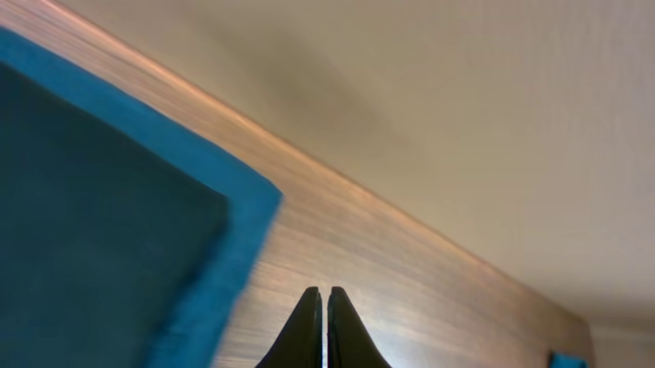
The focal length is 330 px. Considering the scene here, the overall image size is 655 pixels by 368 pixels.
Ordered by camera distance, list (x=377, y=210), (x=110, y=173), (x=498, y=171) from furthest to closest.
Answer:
(x=377, y=210), (x=498, y=171), (x=110, y=173)

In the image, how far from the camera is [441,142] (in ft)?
1.100

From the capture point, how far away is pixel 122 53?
0.317m

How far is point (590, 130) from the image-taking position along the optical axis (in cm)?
27.0

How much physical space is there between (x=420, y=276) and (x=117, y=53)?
0.476m

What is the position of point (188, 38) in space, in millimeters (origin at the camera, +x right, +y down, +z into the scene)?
(-123, -130, 292)

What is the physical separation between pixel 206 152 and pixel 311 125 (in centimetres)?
15.0

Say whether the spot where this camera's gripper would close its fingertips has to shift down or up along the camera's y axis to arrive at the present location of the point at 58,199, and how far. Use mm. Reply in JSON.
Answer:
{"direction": "up", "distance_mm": 27}

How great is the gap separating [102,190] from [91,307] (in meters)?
0.057

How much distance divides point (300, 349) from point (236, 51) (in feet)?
0.931

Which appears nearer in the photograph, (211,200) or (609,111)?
(211,200)

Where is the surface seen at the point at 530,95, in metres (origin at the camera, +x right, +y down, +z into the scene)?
(0.156, -0.069, 0.253)

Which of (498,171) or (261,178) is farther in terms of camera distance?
(498,171)

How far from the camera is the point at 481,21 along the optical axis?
0.211 metres

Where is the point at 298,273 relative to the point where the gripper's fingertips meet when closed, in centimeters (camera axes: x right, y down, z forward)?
(-3.3, 6.7, 28.4)

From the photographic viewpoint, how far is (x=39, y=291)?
14.7cm

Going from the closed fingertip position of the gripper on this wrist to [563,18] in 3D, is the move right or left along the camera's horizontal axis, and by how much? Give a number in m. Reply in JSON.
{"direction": "right", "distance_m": 0.142}

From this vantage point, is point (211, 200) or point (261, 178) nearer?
point (211, 200)

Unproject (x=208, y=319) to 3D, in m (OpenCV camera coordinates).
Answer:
(-0.079, 0.089, 0.219)

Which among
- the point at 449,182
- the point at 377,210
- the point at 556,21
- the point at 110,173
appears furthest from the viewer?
the point at 377,210

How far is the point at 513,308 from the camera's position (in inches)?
26.30

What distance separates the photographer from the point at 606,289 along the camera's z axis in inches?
24.13

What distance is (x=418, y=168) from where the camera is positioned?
390mm

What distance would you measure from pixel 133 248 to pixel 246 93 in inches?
8.47

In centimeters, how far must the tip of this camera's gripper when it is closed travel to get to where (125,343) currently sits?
13.0

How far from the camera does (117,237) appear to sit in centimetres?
16.7

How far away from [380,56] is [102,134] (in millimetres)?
194
